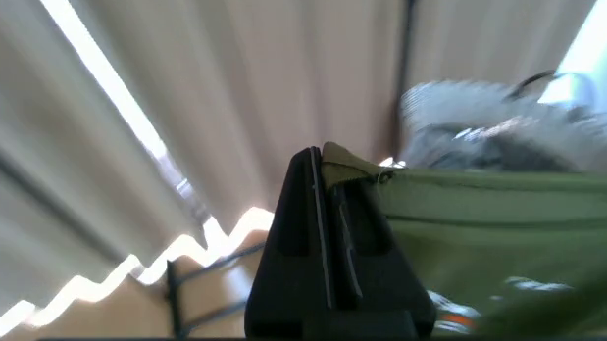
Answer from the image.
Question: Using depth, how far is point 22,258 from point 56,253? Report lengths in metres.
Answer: 0.123 metres

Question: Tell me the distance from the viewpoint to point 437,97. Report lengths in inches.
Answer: 35.5 inches

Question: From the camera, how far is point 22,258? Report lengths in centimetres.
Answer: 92.5 centimetres

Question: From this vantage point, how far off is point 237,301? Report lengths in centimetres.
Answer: 101.1 centimetres

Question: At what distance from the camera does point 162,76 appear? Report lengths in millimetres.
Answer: 688 millimetres

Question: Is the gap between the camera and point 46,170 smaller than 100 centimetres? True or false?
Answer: true

